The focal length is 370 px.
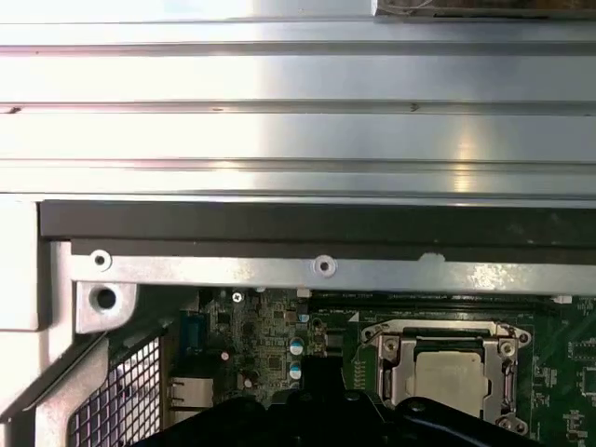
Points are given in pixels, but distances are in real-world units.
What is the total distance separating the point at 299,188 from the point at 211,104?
8.4 cm

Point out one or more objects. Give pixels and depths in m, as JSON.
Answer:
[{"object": "cpu cover", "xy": [438, 328], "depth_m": 0.225}]

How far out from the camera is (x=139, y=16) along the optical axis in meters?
0.250

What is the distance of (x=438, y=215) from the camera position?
78mm

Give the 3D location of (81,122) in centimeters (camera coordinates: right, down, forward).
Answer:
(-15.3, -7.5, 26.1)

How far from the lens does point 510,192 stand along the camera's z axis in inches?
10.13

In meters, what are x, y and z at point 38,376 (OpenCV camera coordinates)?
(-0.063, 0.036, 0.089)

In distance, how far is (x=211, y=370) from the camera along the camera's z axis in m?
0.214

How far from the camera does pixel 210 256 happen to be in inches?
3.19

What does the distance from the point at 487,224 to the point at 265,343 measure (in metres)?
0.181

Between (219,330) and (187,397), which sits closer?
(187,397)

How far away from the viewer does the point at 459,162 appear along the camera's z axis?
0.842ft

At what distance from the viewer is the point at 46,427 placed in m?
0.101

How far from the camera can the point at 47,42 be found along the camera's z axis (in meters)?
0.253

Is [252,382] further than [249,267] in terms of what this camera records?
Yes

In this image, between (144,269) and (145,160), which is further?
(145,160)

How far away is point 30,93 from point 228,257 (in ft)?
0.878

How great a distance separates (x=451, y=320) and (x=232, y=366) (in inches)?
5.46
